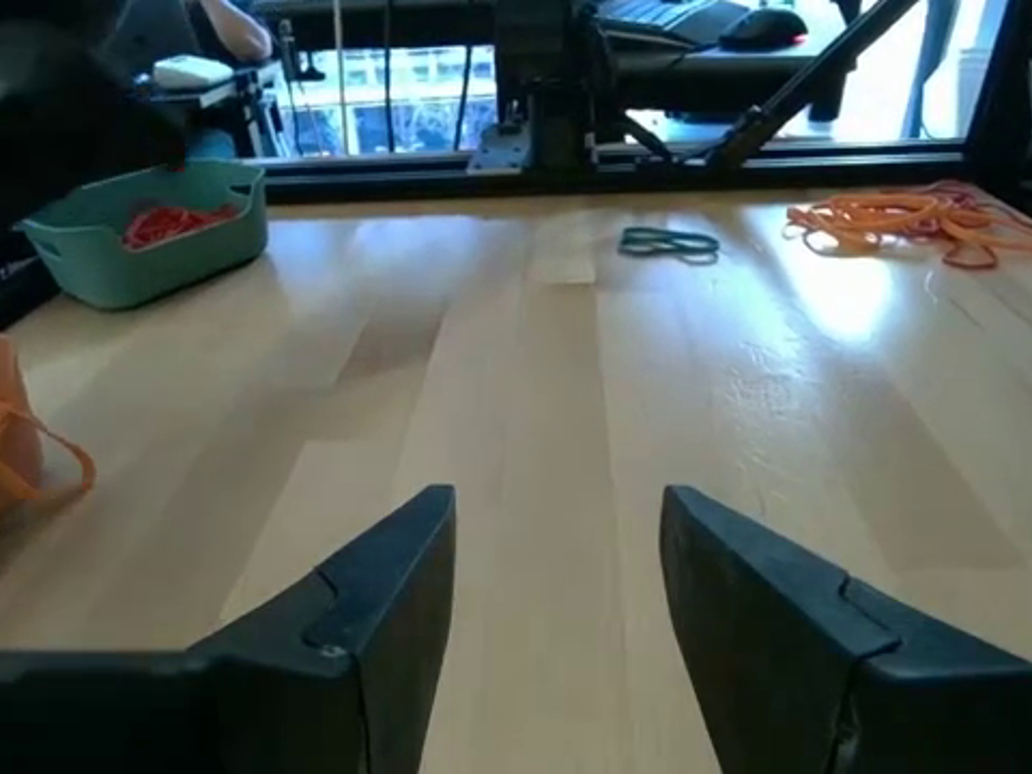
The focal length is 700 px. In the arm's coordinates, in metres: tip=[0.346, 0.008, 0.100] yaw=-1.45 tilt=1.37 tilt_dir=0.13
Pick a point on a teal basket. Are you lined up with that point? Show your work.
Teal basket: at (110, 276)
Spot straight below the gripper: below the picture
Offset right in the picture ≈ -0.260 m
Offset up in the picture ≈ 0.326 m
Picture right, in the arm's axes = (cos(yaw), sin(yaw)) = (cos(-1.45), sin(-1.45)) = (0.121, -0.993)
Picture up, in the arm's axes = (-sin(yaw), cos(yaw)) = (0.993, 0.121)
Move = offset right · picture right + offset up · picture up = -0.260 · (0.121, -0.993) + 0.326 · (0.993, 0.121) = (0.292, 0.298) m
New position = tip + move = (0.346, 0.008) + (0.292, 0.298) = (0.638, 0.306) m
Distance to move = √(0.292² + 0.298²) = 0.417 m
Lined up (within 0.02 m)? 0.417 ≥ 0.02, so no
